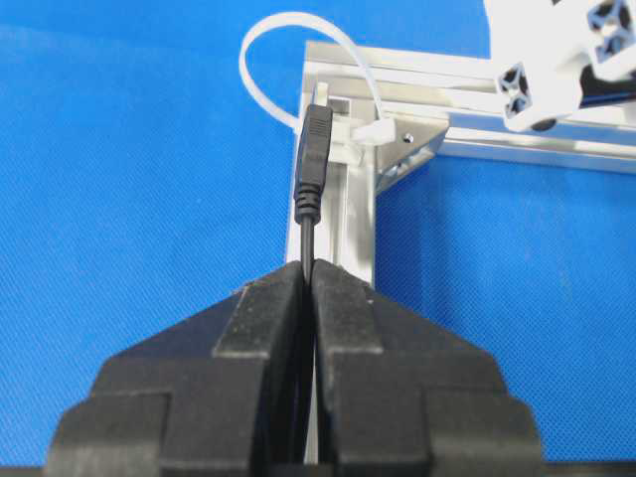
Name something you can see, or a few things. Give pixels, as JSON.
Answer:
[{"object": "wire", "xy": [306, 249]}]

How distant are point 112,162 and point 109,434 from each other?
19.7 cm

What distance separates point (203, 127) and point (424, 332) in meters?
0.191

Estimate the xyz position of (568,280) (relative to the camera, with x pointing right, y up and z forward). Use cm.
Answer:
(9.7, -1.3, 24.7)

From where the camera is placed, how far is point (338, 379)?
0.292ft

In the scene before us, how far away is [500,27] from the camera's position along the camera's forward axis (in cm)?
13.8

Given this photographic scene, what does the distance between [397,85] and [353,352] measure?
6.93 inches

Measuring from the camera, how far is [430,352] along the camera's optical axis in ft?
0.302

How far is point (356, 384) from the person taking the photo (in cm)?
8.5

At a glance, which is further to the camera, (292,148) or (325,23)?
(292,148)

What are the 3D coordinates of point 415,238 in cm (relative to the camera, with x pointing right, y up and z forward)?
(3.9, 0.3, 25.0)

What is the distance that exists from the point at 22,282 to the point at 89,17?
134mm

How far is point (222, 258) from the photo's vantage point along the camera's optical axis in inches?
9.44

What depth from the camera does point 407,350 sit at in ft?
0.309

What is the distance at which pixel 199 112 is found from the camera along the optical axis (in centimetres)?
27.2

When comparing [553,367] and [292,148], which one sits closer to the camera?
[553,367]

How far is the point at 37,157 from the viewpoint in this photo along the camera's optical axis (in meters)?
0.255
